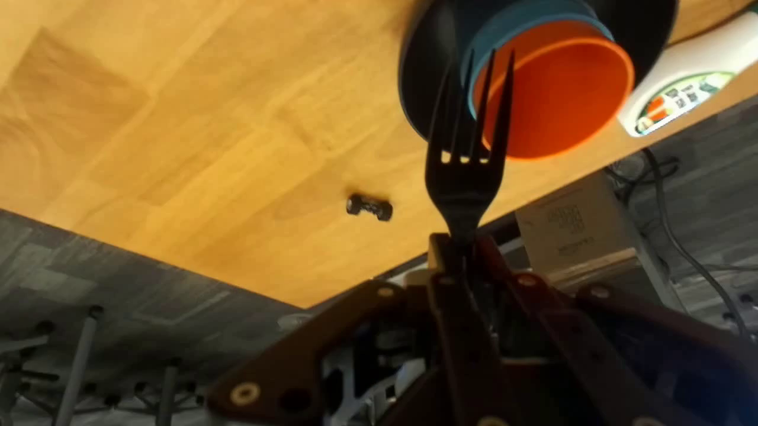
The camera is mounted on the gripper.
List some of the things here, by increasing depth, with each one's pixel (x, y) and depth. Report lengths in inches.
- orange cup: [571, 81]; 10.2 in
- black plate: [643, 28]; 11.0 in
- white plastic bottle: [688, 73]; 13.3 in
- small black dumbbell-shaped object: [356, 203]; 18.3 in
- cardboard box: [579, 232]; 54.1 in

